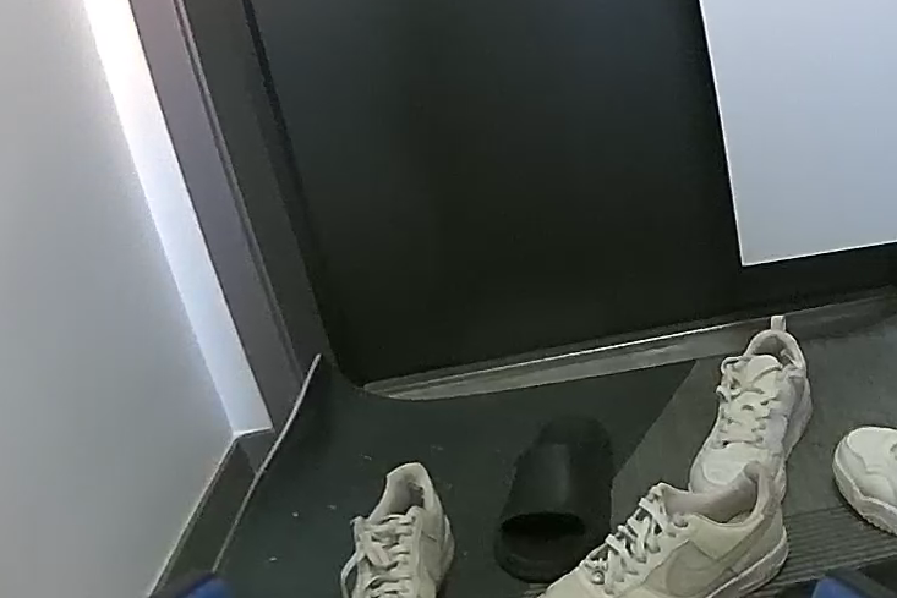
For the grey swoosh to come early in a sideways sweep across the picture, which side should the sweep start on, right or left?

Right.

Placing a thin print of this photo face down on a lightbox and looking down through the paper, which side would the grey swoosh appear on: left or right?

Left.

